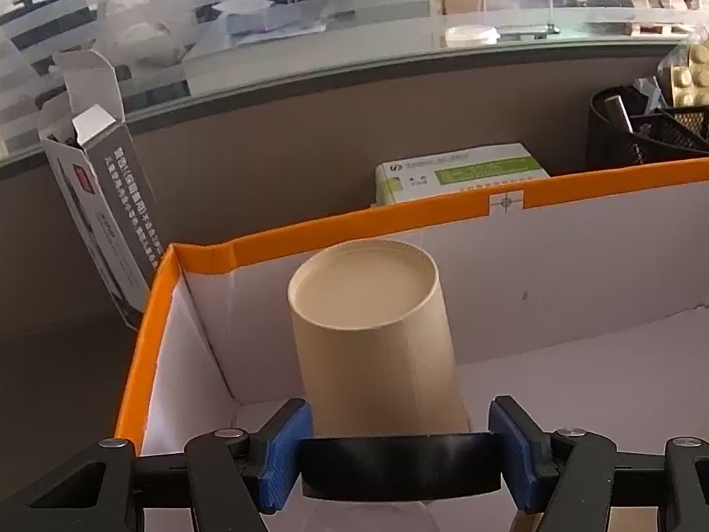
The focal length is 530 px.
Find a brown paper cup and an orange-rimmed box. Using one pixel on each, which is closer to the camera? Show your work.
Brown paper cup: at (365, 301), depth ≈ 17.6 cm
Orange-rimmed box: at (594, 294), depth ≈ 25.4 cm
Compare the depths: 17.6 < 25.4
Closer to the camera: brown paper cup
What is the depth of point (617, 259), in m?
0.24
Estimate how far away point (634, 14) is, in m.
0.29
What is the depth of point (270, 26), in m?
0.26
